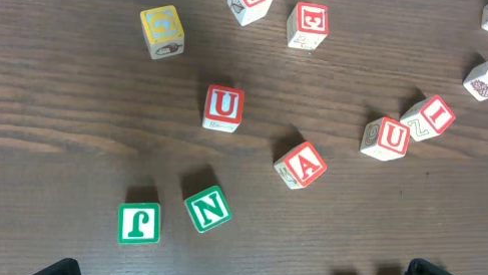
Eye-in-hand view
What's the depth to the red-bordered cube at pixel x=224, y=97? 275 mm, roughly.
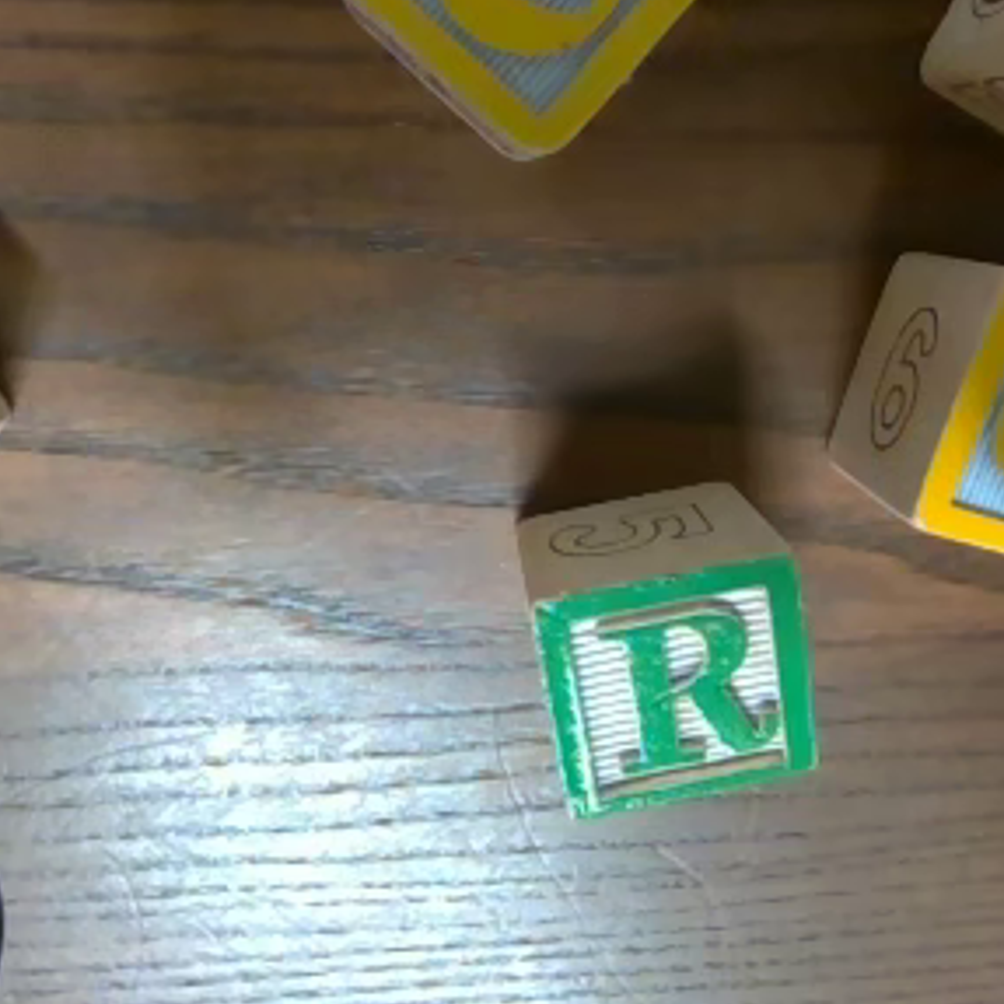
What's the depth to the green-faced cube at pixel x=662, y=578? 124 mm, roughly.
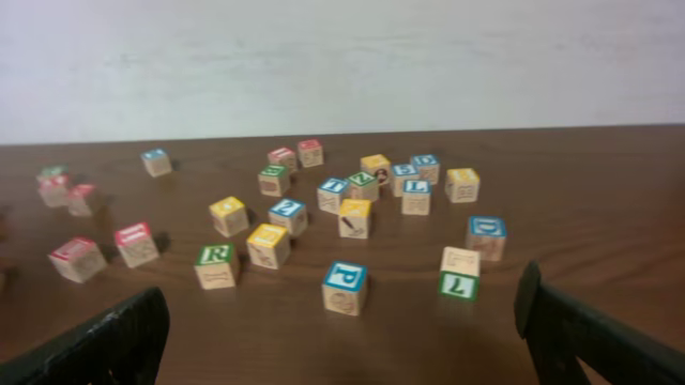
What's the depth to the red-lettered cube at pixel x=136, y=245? 349 mm, roughly.
